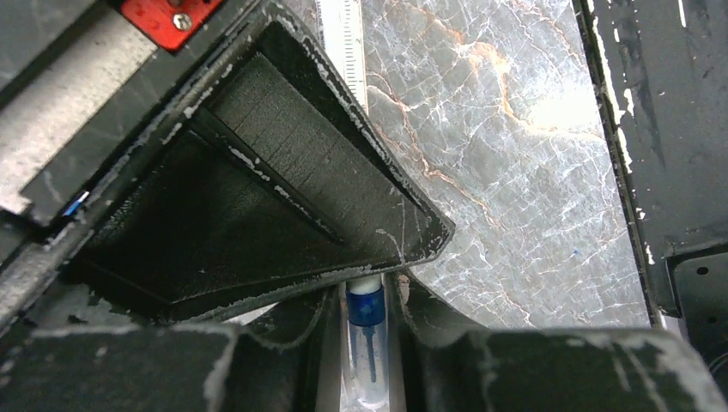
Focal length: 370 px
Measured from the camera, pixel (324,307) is 8.7 cm away.
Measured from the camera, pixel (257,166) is 7.6 cm away.
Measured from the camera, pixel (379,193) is 9.4 cm away.
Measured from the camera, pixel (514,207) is 25.9 cm away.
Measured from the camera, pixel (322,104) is 7.9 cm away.
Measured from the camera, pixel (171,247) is 7.4 cm away.
